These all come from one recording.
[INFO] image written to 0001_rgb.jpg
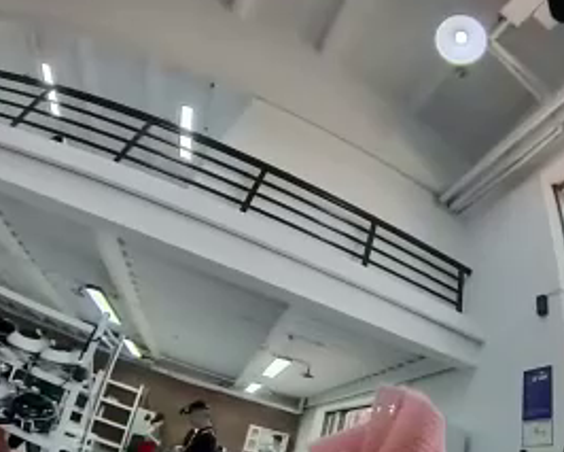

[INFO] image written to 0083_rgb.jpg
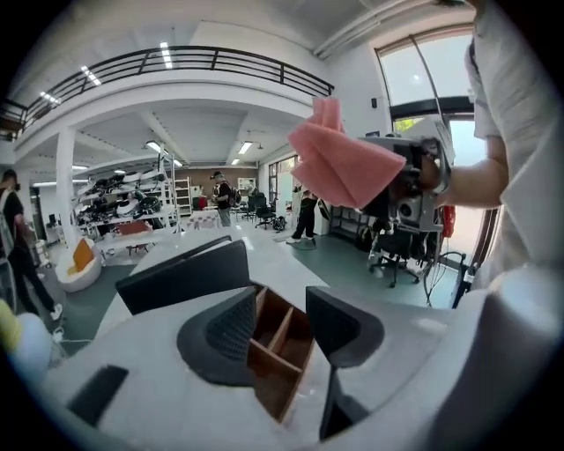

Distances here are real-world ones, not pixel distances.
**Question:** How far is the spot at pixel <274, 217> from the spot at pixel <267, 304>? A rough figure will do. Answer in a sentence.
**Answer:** In the real scene, the spot at pixel <274, 217> and the spot at pixel <267, 304> are separated by 15 feet, point to point.

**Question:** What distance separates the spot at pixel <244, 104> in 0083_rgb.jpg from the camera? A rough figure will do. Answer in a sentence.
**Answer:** The camera depth at the spot at pixel <244, 104> in 0083_rgb.jpg is 6 feet.

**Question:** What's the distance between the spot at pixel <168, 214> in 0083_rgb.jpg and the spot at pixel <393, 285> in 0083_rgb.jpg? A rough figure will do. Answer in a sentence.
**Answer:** The direct distance between the spot at pixel <168, 214> in 0083_rgb.jpg and the spot at pixel <393, 285> in 0083_rgb.jpg works out to 10 feet.

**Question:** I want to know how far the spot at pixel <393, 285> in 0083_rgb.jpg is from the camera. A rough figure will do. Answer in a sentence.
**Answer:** Measured from the camera, the spot at pixel <393, 285> in 0083_rgb.jpg is 4 feet away.

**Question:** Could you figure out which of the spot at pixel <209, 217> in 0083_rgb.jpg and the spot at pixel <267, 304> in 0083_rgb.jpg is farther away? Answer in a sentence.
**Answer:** Between the spot at pixel <267, 304> in 0083_rgb.jpg and the spot at pixel <209, 217> in 0083_rgb.jpg, the one that lies farther from the camera is the spot at pixel <209, 217> in 0083_rgb.jpg.

